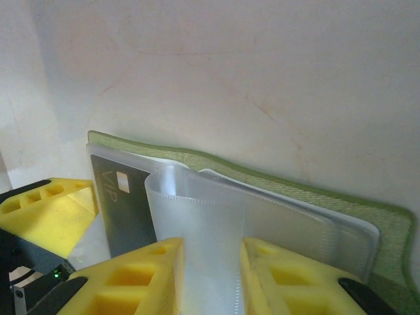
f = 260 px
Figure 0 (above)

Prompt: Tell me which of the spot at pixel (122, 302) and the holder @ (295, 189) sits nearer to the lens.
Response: The closer one is the spot at pixel (122, 302).

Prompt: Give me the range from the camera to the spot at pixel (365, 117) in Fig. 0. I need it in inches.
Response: Approximately 2.7 in.

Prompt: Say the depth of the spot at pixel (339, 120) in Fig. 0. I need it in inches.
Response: Approximately 2.9 in.

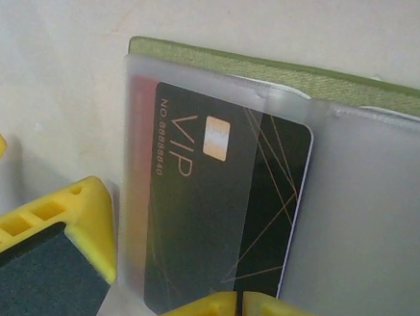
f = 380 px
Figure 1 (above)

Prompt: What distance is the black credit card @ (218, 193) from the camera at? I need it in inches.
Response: Close to 4.7 in.

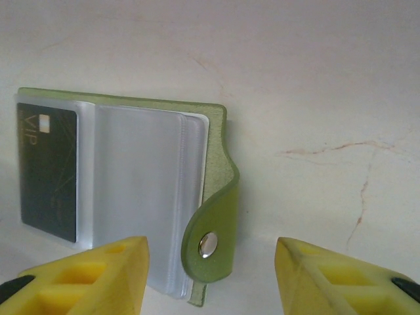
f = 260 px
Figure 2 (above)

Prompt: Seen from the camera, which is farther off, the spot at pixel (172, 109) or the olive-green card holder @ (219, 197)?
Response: I think the spot at pixel (172, 109).

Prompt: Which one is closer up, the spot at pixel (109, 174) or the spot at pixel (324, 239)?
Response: The spot at pixel (324, 239), it seems.

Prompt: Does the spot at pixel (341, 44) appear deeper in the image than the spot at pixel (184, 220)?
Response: no

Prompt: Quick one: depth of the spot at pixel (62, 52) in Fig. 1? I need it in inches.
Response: It's 6.7 in away.

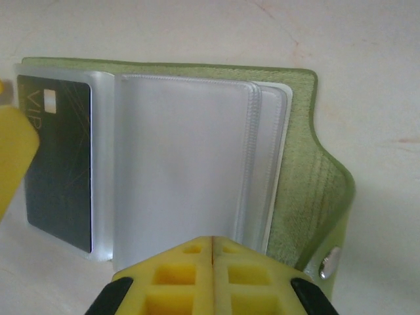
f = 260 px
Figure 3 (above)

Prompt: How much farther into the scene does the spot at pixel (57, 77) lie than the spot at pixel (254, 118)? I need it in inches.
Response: Estimated 1.2 in.

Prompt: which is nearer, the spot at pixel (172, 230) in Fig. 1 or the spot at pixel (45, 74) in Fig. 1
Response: Should be the spot at pixel (172, 230) in Fig. 1.

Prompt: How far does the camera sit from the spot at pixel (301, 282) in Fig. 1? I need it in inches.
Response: I'd say 4.1 in.

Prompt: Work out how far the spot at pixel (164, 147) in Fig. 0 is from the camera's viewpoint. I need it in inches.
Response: Somewhere near 5.0 in.

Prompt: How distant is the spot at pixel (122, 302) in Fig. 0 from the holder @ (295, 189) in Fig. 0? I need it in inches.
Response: Best guess: 2.4 in.

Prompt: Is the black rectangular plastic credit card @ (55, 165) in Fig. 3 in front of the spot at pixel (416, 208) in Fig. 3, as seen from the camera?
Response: no

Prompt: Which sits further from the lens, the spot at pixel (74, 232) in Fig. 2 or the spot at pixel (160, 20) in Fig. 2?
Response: The spot at pixel (74, 232) in Fig. 2 sits farther back.

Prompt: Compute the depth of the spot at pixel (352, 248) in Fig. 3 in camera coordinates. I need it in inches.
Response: That's 3.6 in.

